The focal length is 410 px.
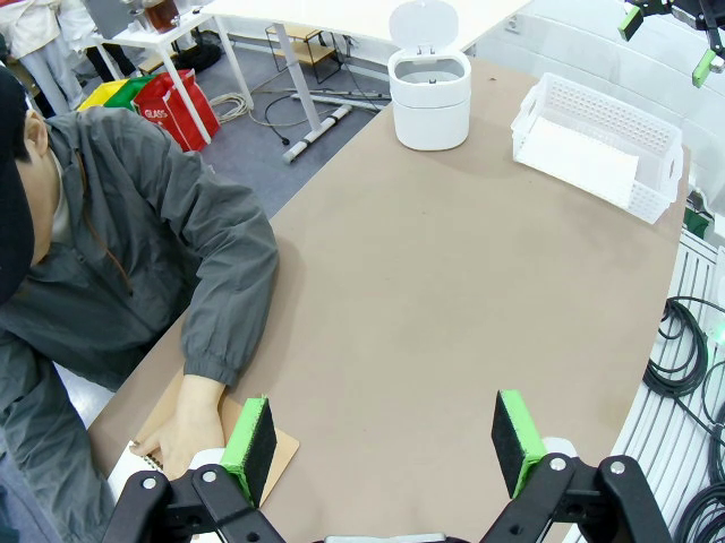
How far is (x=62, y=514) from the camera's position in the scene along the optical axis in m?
0.360

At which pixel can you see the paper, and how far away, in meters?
(585, 157), 0.537 meters

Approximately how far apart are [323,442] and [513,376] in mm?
243

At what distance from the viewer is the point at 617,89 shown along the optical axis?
135.6 cm

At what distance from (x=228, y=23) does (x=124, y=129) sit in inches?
125.83

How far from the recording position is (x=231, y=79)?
2.645m

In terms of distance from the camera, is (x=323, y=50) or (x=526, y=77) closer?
(x=526, y=77)

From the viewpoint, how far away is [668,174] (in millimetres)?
547

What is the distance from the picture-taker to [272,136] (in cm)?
220.8

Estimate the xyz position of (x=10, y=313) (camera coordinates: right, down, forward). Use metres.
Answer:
(-0.482, 0.051, 0.415)

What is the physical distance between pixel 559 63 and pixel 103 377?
1.939 m

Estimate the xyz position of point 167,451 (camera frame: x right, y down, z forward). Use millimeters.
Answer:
(-242, 218, 441)

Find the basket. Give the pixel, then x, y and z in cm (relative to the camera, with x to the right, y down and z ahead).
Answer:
[636, 114], at (49.3, -29.1, 57.9)

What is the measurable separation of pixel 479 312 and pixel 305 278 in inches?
9.70

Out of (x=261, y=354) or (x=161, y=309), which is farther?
(x=161, y=309)

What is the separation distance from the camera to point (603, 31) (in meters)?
1.215

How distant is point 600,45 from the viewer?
127.0cm

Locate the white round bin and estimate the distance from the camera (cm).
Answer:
(429,95), 57.5 cm

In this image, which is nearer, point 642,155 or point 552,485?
point 552,485

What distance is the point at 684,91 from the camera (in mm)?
1106
